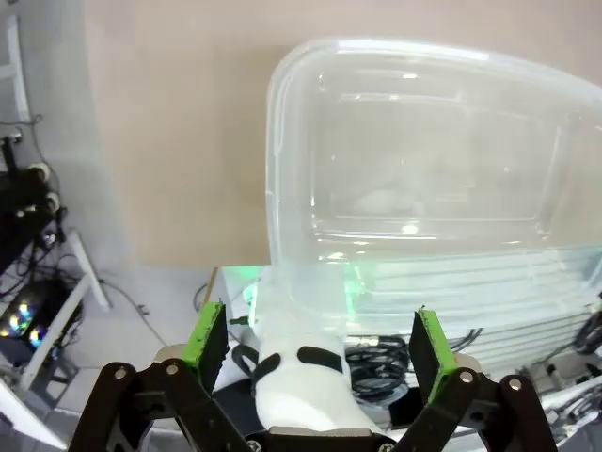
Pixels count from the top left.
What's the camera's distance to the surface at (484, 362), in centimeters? 67.8 cm.
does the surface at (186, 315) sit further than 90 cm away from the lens Yes.
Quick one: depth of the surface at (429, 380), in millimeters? 107 mm.
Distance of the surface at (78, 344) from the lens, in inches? 71.9 in.
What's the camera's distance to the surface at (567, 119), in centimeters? 25.9 cm.
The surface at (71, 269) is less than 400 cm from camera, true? Yes.
